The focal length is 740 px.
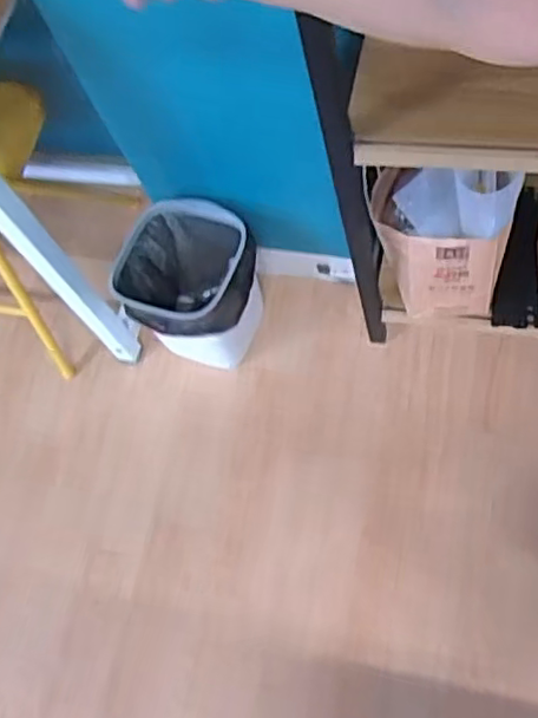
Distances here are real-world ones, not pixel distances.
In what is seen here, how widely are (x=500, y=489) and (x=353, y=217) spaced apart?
54.4cm

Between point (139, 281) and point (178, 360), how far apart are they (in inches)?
8.21

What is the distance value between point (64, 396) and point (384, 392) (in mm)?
672

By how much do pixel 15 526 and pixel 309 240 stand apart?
0.81 metres

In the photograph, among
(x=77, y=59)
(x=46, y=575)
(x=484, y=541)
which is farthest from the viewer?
(x=46, y=575)

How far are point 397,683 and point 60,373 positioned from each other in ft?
2.98

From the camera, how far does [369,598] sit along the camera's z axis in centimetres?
123.6

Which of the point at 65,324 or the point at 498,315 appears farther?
the point at 65,324

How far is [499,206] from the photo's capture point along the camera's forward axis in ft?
3.60

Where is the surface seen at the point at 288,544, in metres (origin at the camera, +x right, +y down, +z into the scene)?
(0.035, 0.325, 1.296)

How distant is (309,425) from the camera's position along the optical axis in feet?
5.05

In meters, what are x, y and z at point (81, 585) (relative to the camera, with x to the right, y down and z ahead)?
(-0.354, 0.429, 1.425)

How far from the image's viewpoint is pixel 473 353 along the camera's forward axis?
4.379 feet

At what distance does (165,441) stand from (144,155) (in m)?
0.56

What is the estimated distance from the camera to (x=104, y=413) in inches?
61.26

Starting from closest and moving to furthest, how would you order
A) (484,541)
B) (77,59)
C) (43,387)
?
1. (77,59)
2. (484,541)
3. (43,387)

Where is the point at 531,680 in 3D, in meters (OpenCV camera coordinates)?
(0.415, 0.508, 1.155)

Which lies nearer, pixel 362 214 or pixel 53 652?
pixel 362 214

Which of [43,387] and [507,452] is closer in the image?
[507,452]

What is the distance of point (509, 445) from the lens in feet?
4.34

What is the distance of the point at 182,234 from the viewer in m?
1.41

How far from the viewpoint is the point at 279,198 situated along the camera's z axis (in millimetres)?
1353

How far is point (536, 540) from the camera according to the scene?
1.26 meters
